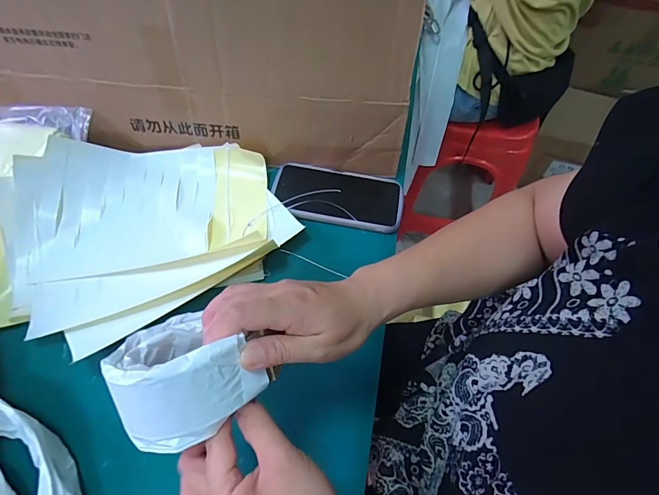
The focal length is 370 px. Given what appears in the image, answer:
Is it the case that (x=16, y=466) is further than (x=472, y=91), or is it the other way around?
(x=472, y=91)

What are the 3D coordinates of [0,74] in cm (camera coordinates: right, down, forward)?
(-41.7, -21.9, 47.2)

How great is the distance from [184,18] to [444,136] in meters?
0.711

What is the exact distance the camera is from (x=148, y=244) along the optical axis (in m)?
0.454

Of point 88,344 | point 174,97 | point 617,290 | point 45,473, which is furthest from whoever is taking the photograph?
point 174,97

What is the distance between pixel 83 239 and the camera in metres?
0.454

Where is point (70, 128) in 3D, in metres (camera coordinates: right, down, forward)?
(-0.341, -0.157, 0.491)

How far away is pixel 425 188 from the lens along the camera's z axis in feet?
5.078

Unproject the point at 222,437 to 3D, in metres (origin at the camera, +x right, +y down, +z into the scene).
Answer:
(-0.069, 0.122, 0.239)

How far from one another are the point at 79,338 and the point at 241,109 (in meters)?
0.320

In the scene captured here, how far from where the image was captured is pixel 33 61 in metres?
0.457

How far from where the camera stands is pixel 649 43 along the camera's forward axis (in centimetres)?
100.8

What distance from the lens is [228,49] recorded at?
16.78 inches

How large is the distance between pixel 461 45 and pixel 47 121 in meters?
0.798

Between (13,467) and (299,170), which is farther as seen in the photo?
(299,170)

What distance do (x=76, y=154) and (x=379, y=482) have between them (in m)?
0.550

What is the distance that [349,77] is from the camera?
441mm

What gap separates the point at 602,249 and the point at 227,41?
0.414 meters

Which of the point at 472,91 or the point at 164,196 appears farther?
the point at 472,91

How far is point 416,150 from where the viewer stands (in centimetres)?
96.9

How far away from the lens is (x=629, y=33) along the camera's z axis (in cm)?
99.3

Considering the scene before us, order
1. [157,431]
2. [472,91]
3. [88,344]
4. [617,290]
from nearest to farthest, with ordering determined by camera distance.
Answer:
[617,290] → [157,431] → [88,344] → [472,91]

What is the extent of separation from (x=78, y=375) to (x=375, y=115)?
442 millimetres
